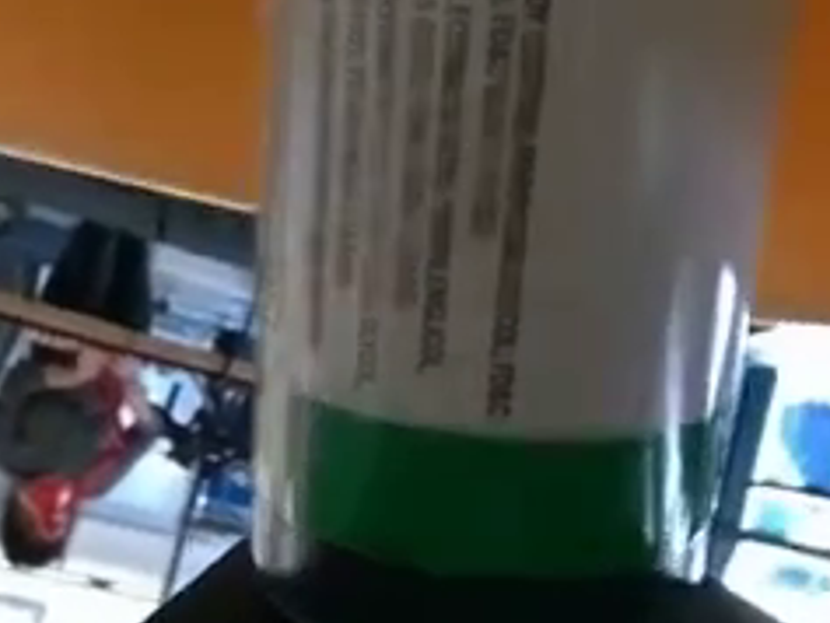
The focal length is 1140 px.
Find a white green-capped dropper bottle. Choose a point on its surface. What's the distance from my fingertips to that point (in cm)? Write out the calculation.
Where the fingertips would meet: at (470, 594), depth ≈ 11.0 cm
White green-capped dropper bottle: at (516, 211), depth ≈ 7.0 cm
Ahead = object depth - fingertip depth = 7.0 - 11.0 = -4.0 cm
Right of the fingertips ≈ -0.1 cm
Down from the fingertips ≈ -3.0 cm
Straight-line distance = √(ahead² + right² + down²) = √((-4.0)² + (-0.1)² + (-3.0)²) = 5.0 cm
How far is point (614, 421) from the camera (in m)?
0.07
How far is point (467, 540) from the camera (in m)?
0.08
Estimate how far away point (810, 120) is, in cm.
9.9
